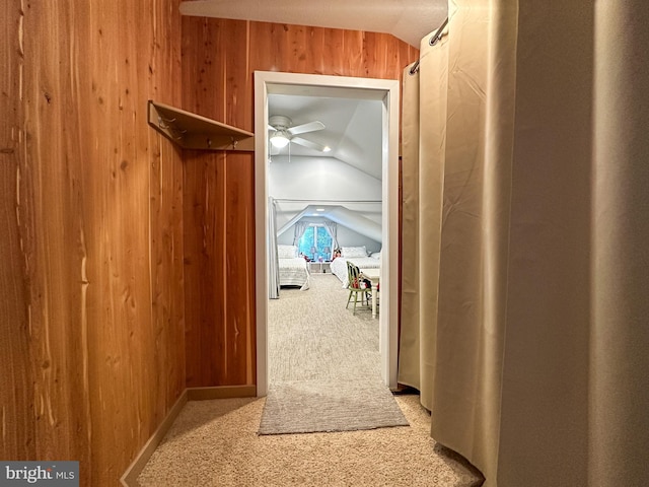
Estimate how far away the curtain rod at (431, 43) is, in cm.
131.2
